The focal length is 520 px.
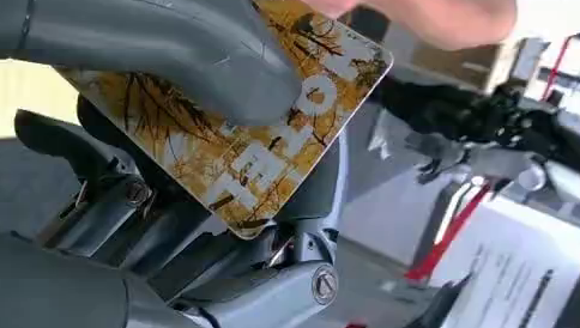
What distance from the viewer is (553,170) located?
170.6 cm

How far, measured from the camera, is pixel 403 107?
2.048m

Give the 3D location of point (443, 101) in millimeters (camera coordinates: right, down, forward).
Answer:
(584, -239, 1971)

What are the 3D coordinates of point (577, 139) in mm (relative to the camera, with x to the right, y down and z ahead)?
(978, -84, 1760)

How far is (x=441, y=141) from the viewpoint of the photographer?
6.181 ft

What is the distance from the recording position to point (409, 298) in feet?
4.403

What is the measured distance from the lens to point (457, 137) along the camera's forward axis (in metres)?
1.901

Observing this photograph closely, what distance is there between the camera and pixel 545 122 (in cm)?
183.5

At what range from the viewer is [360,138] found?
10.706ft

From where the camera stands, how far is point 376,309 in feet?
4.366

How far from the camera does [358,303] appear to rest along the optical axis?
1.344 m
